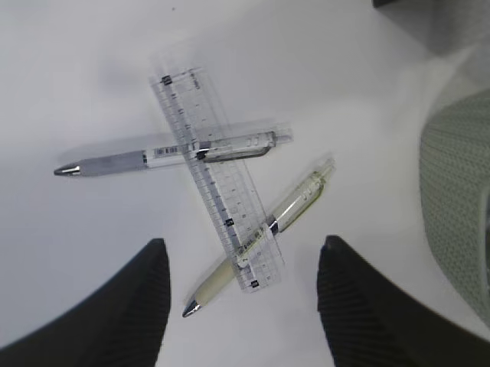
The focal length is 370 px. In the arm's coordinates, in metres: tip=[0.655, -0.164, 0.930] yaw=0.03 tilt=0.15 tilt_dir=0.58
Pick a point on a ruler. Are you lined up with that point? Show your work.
Ruler: pixel (189, 103)
Where the gripper would land: (212, 140)
Offset right in the image ~ -0.012 m
Offset up in the image ~ 0.022 m
Image right, in the arm's axes = (cos(yaw), sin(yaw)) = (cos(0.03), sin(0.03)) = (1.000, 0.030)
Image up, in the arm's axes = (-sin(yaw), cos(yaw)) = (-0.030, 1.000)
Move = offset right * image right + offset up * image up = -0.012 * (1.000, 0.030) + 0.022 * (-0.030, 1.000) = (-0.013, 0.022) m
Goal = tip + move = (0.655, -0.164) + (-0.013, 0.022) = (0.642, -0.142) m
Distance to move = sqrt((-0.013)**2 + 0.022**2) = 0.026 m
Lined up (within 0.02 m)? 0.026 >= 0.02, so no
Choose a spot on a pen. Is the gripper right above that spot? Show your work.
Pen: pixel (308, 190)
Where the gripper would land: (212, 140)
Offset right in the image ~ 0.065 m
Offset up in the image ~ -0.037 m
Image right, in the arm's axes = (cos(yaw), sin(yaw)) = (cos(0.03), sin(0.03)) = (1.000, 0.030)
Image up, in the arm's axes = (-sin(yaw), cos(yaw)) = (-0.030, 1.000)
Move = offset right * image right + offset up * image up = 0.065 * (1.000, 0.030) + (-0.037) * (-0.030, 1.000) = (0.066, -0.035) m
Goal = tip + move = (0.655, -0.164) + (0.066, -0.035) = (0.721, -0.199) m
Distance to move = sqrt(0.066**2 + (-0.035)**2) = 0.075 m
Lined up (within 0.02 m)? 0.075 >= 0.02, so no
